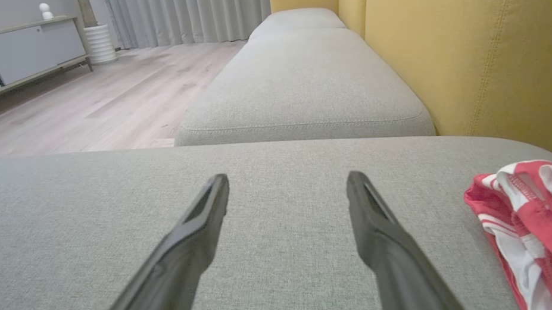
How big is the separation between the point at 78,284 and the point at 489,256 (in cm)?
33.8

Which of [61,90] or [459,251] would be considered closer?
[459,251]

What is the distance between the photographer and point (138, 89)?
2134 millimetres

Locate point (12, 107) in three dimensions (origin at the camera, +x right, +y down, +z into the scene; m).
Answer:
(-1.891, -0.343, 2.096)

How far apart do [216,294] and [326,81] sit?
0.58 m

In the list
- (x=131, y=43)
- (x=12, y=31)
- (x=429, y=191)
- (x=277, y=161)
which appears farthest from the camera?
(x=131, y=43)

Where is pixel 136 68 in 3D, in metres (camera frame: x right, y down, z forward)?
(-1.319, -0.821, 2.795)

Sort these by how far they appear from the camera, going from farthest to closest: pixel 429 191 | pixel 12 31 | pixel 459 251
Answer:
pixel 12 31
pixel 429 191
pixel 459 251

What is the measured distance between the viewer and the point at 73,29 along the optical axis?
261.5 centimetres

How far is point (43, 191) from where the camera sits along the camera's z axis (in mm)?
377

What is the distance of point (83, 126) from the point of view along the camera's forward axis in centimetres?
162.8

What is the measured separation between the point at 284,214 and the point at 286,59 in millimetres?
728

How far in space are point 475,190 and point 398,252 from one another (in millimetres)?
231

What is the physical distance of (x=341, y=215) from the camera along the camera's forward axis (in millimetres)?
281

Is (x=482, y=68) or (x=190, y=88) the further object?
(x=190, y=88)

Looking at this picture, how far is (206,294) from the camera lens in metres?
0.22

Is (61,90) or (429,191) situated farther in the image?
(61,90)

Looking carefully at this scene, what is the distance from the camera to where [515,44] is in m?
0.45

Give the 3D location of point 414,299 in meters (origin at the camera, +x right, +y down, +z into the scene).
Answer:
(0.031, 0.032, 0.063)

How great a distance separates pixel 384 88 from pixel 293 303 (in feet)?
1.86

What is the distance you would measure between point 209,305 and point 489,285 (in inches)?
8.16

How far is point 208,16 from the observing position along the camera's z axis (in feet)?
11.58

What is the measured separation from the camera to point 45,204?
346 mm
